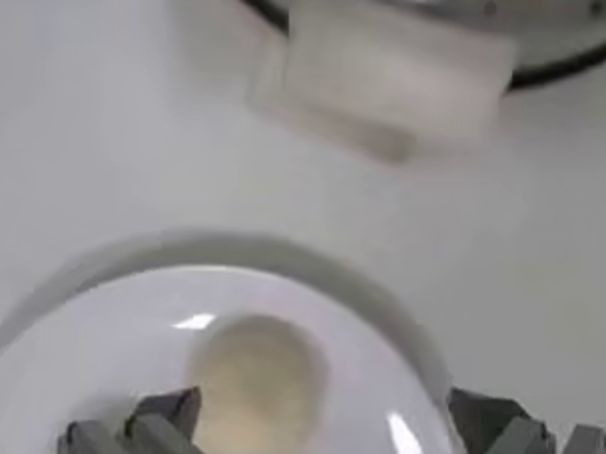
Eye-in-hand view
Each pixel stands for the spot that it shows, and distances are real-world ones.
* **the spot at (212,16) / the spot at (96,50) distance:** 77mm.
* **measured depth of the spot at (216,273):** 387mm.
* **straight-line distance the spot at (170,128) to the spot at (216,273):** 101mm.
* **the spot at (559,108) to the spot at (262,166) dist:** 211mm.
* **depth to the spot at (212,16):** 434mm.
* **the spot at (262,166) z-depth:** 426mm.
* **depth to the spot at (559,108):** 462mm.
* **camera depth of the spot at (96,50):** 421mm.
